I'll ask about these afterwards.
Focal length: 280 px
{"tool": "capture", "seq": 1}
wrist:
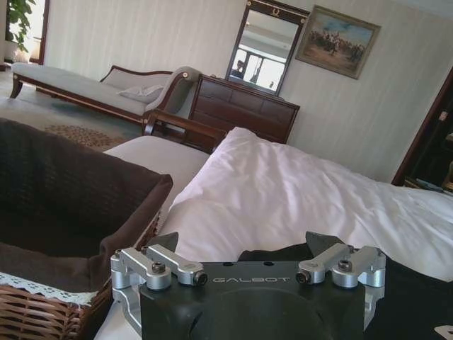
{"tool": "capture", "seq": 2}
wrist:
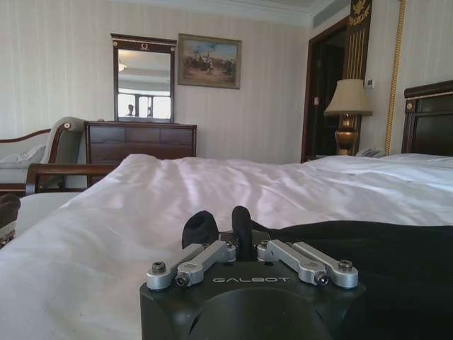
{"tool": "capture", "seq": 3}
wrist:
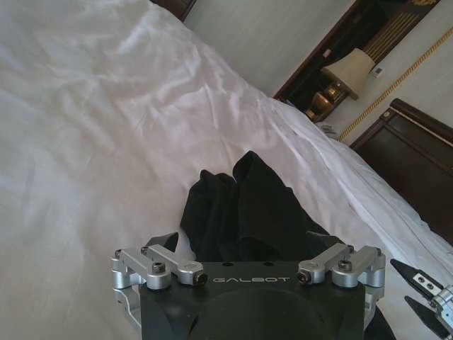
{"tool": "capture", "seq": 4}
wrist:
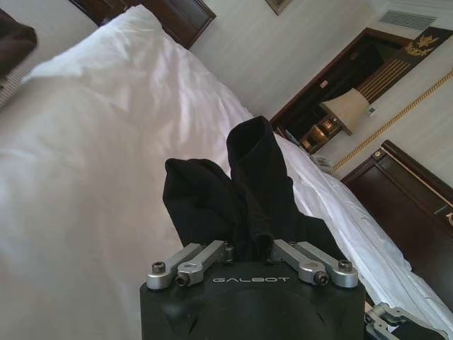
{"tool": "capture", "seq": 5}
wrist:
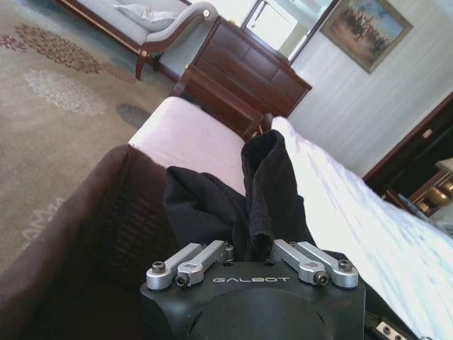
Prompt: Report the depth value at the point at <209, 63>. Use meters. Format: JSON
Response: {"estimate_m": 2.76}

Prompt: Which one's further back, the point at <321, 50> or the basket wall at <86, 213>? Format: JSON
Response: {"estimate": "point at <321, 50>"}

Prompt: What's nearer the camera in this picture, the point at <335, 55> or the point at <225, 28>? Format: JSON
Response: {"estimate": "point at <225, 28>"}

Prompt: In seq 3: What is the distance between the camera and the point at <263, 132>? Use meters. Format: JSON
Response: {"estimate_m": 0.79}

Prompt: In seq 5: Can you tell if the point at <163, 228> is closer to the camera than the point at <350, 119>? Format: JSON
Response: {"estimate": true}

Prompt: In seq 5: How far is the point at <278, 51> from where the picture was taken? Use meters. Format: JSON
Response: {"estimate_m": 3.13}

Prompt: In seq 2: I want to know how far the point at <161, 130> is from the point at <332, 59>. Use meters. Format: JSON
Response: {"estimate_m": 2.41}

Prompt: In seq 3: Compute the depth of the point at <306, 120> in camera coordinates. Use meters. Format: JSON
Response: {"estimate_m": 1.56}

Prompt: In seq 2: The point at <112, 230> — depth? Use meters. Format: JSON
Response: {"estimate_m": 0.37}

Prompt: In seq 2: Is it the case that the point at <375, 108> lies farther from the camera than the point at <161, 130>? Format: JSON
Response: {"estimate": false}

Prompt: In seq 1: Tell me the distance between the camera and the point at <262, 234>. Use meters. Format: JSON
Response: {"estimate_m": 0.55}

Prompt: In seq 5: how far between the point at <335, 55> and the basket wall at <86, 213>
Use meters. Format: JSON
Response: {"estimate_m": 3.52}

